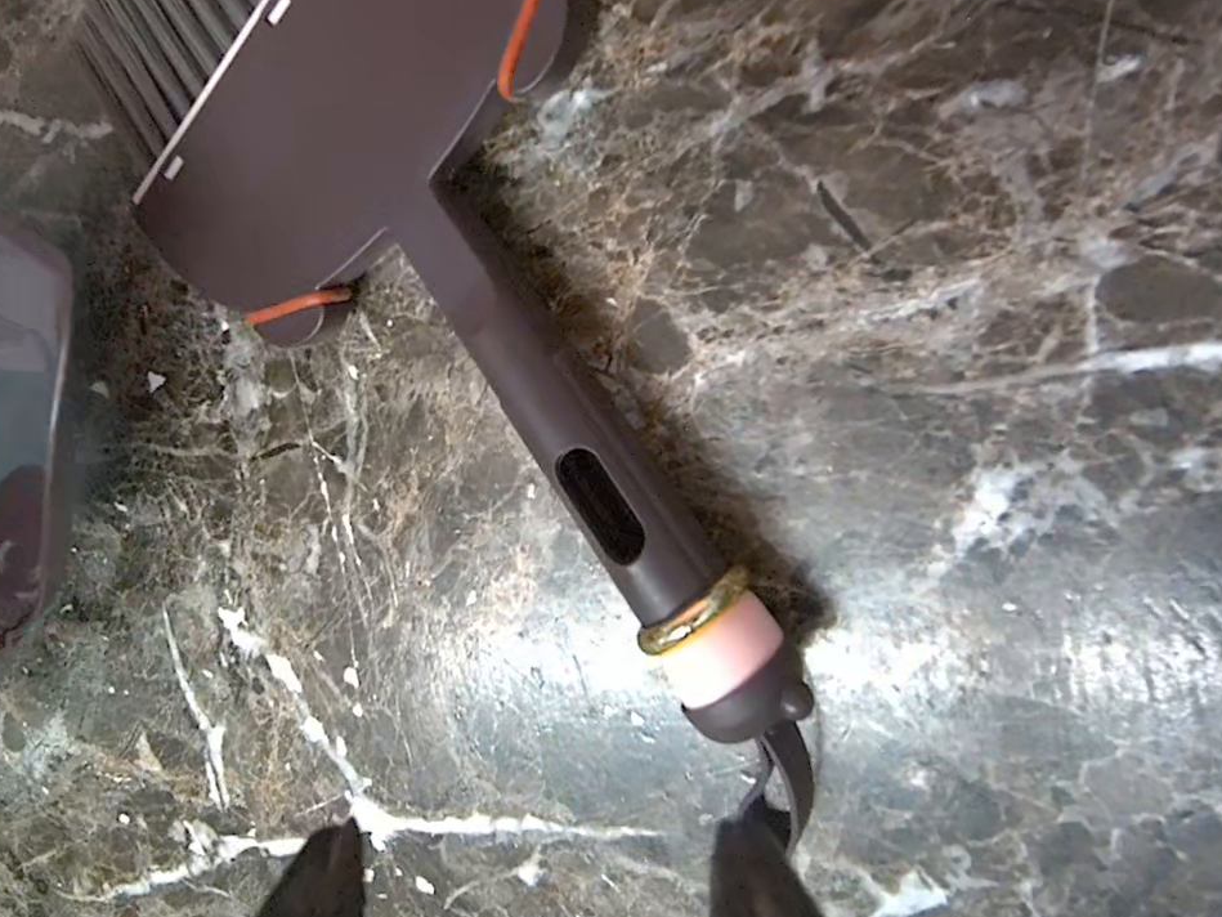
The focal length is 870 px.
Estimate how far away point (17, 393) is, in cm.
25.6
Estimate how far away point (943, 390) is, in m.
0.18
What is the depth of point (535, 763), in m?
0.24
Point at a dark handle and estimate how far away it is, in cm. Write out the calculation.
Position in the image: (645, 533)
Edge pixels: (425, 193), (689, 604)
Apparent span = √((689 - 425)² + (604 - 193)²) = 488 px
Actual span ≈ 11.0 cm
Depth = focal length × actual span / apparent span = 870 × 11.0 / 488 = 19.6 cm
